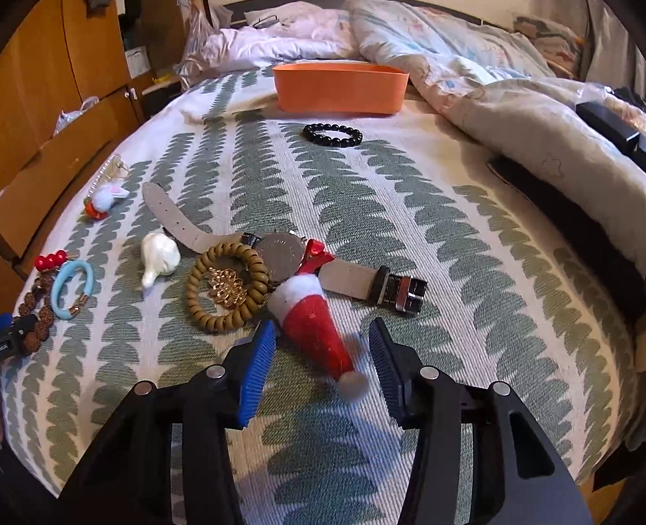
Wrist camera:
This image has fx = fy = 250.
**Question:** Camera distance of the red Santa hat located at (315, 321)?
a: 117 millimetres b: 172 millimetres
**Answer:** a

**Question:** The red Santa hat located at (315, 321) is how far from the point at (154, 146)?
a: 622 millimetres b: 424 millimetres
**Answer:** b

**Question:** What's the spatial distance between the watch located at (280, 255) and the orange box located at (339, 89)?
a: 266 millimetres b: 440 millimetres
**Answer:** a

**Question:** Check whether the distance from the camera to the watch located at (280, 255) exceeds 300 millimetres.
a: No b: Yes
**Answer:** a

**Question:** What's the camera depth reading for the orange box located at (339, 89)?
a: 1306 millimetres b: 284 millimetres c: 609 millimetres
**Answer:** b

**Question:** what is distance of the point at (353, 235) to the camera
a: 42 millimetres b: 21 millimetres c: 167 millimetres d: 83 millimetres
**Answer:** c

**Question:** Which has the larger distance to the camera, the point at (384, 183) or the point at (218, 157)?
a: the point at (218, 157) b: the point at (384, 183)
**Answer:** a

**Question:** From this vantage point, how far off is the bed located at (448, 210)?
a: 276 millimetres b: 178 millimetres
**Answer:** b

